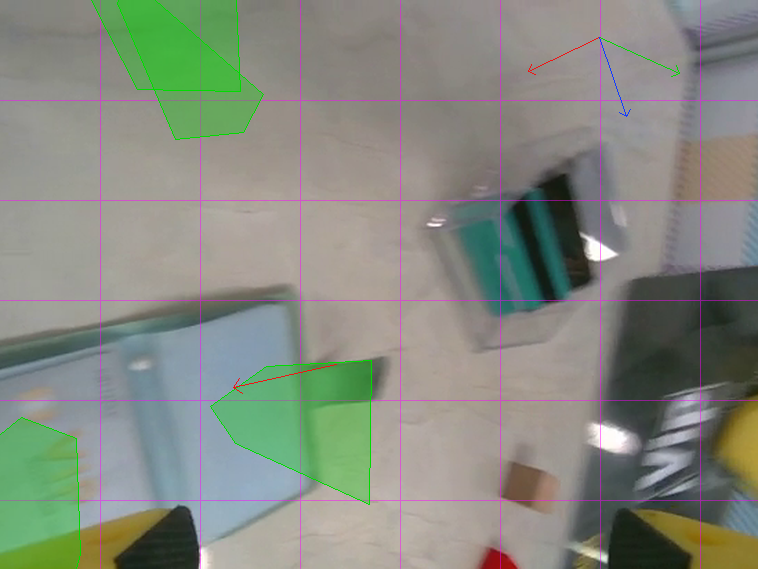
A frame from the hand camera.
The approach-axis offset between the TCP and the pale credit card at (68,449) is 0.08 metres.
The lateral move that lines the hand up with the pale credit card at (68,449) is 0.12 metres to the left.
